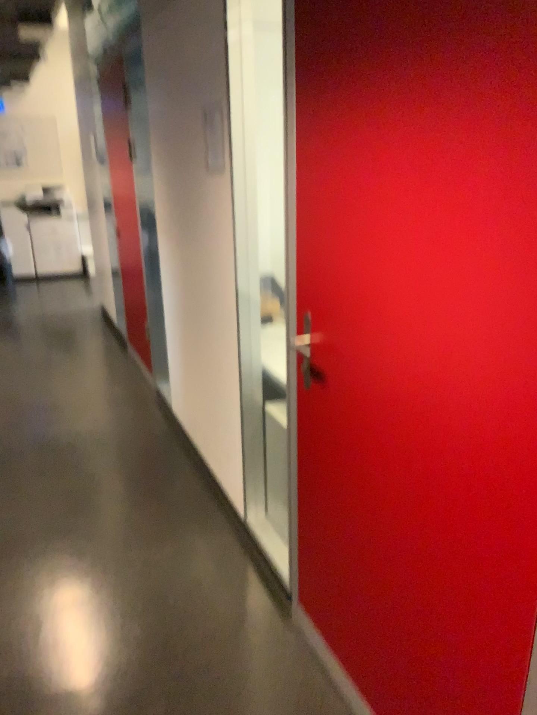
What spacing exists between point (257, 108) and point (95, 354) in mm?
3005

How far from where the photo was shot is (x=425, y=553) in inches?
51.7

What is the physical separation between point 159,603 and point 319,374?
107 centimetres

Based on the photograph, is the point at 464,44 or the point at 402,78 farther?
the point at 402,78

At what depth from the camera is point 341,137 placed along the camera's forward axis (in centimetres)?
135

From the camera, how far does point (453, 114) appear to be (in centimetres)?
102

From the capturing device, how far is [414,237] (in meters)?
1.17

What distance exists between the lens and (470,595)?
3.88ft

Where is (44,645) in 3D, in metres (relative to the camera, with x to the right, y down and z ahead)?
(-0.73, 0.97, 1.96)

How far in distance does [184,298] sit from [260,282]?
0.68m

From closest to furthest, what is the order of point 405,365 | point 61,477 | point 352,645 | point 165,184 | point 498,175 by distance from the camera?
point 498,175, point 405,365, point 352,645, point 165,184, point 61,477

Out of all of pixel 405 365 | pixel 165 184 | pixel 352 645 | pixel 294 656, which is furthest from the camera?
pixel 165 184

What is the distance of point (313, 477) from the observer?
1.84m

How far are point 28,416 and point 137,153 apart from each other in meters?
1.73

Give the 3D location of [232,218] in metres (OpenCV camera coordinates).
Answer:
(-0.12, -0.47, 2.12)

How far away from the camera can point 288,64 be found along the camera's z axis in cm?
185

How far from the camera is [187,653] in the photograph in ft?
6.29

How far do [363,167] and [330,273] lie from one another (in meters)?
0.31

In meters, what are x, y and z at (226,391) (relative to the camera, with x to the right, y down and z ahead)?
(-0.17, 0.17, 2.48)

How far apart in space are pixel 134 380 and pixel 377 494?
2.90 m

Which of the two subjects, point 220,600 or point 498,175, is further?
point 220,600

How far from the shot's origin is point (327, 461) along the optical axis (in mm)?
1724

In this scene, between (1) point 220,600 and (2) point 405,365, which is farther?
(1) point 220,600
